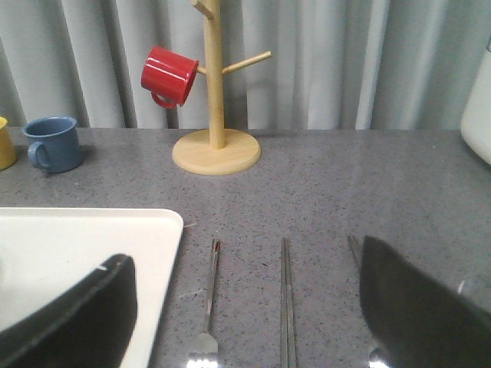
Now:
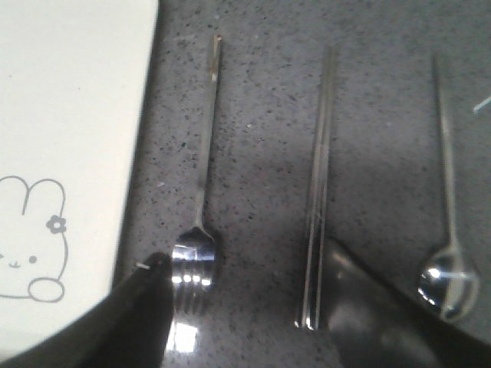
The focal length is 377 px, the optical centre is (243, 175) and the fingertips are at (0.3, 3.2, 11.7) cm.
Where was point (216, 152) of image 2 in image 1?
[217, 297]
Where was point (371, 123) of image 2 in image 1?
[316, 273]
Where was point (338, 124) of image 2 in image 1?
[295, 275]
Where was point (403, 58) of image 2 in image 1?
[330, 240]
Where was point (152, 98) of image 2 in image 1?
[176, 273]
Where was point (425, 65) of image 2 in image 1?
[344, 242]
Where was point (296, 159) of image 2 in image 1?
[270, 296]
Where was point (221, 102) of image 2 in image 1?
[219, 270]
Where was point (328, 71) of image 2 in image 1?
[285, 250]
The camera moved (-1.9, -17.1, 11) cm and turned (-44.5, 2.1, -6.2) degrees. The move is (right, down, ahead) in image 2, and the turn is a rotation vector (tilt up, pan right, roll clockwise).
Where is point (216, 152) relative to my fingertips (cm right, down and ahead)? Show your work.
Match in image 1: (217, 297)
Lens distortion: small
With the camera's turn undone = (217, 297) rotated by (44.5, -2.1, 6.2) degrees = (204, -18)
Shift in y = -18 − 152 = -170 px
Pixels from centre = -18 − 175 = -193 px
Depth = (focal length × move down − pixels from centre × move ahead) ÷ shift = (377 × (-17.1) − (-193) × 11) ÷ (-170) = (-6446.7 − (-2123)) ÷ (-170) = -4323.7 ÷ (-170) = 25.4 cm
Right of the camera = (x − centre x) × depth ÷ focal length = (216 − 243) × 25.4 ÷ 377 = -1.8 cm
Down from the camera = (y − centre y) × depth ÷ focal length = (152 − 175) × 25.4 ÷ 377 = -1.5 cm
Offset = (right, down, depth) − fingertips = (-1.8, -1.5, 25.4) − (0.3, 3.2, 11.7) = (-2.1, -4.7, 13.7) cm
If I closed now, would that point be between the fingertips? no
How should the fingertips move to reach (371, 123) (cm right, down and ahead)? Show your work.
Match in image 1: (316, 273)
Lens distortion: small
With the camera's turn undone = (316, 273) rotated by (44.5, -2.1, 6.2) degrees = (314, -33)
Shift in y = -33 − 123 = -156 px
Pixels from centre = -33 − 175 = -208 px
Depth = (focal length × move down − pixels from centre × move ahead) ÷ shift = (377 × (-17.1) − (-208) × 11) ÷ (-156) = (-6446.7 − (-2288)) ÷ (-156) = -4158.7 ÷ (-156) = 26.7 cm
Right of the camera = (x − centre x) × depth ÷ focal length = (371 − 243) × 26.7 ÷ 377 = 9.1 cm
Down from the camera = (y − centre y) × depth ÷ focal length = (123 − 175) × 26.7 ÷ 377 = -3.7 cm
Offset = (right, down, depth) − fingertips = (9.1, -3.7, 26.7) − (0.3, 3.2, 11.7) = (8.8, -6.9, 15.0) cm
If I closed now, would that point be between the fingertips? no
